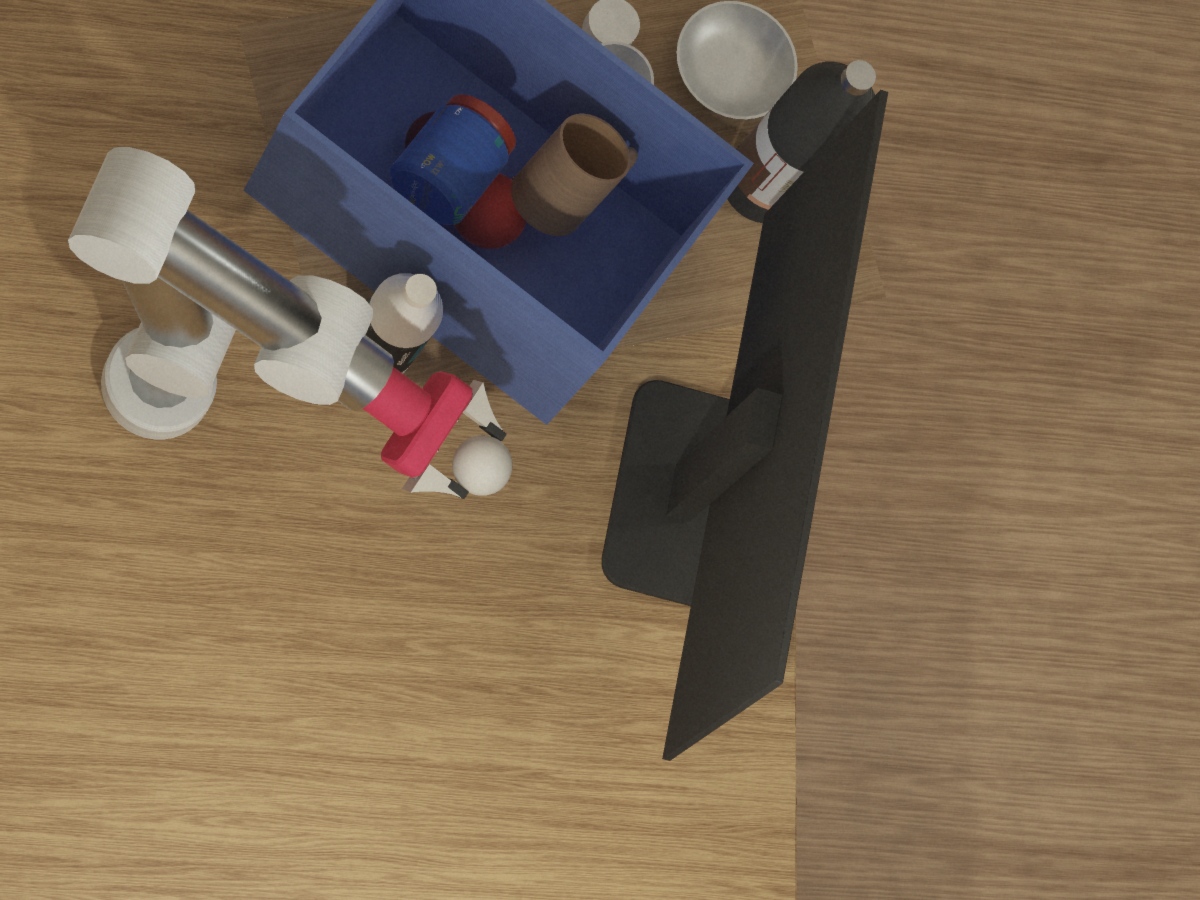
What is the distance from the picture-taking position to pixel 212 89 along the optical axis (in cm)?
380.3

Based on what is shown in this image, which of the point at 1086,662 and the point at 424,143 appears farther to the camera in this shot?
the point at 1086,662

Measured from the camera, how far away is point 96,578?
3638 mm

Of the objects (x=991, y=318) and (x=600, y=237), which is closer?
(x=600, y=237)

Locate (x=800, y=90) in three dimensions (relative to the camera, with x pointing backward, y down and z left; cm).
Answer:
(-370.2, -34.8, -19.4)

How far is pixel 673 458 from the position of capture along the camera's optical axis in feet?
12.519

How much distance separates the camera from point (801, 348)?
11.648ft

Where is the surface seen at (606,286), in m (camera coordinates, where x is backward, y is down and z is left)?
(-3.854, -0.165, -0.007)

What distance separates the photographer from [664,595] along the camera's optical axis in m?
3.775

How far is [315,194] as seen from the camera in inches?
145.11

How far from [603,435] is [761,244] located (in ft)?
0.814

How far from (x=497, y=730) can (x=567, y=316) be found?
43.2 cm

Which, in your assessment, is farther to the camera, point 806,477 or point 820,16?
point 820,16

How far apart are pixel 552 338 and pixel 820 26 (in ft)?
4.079

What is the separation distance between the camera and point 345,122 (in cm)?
382.7

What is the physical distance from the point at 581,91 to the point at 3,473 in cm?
67.9

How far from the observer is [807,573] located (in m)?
4.549

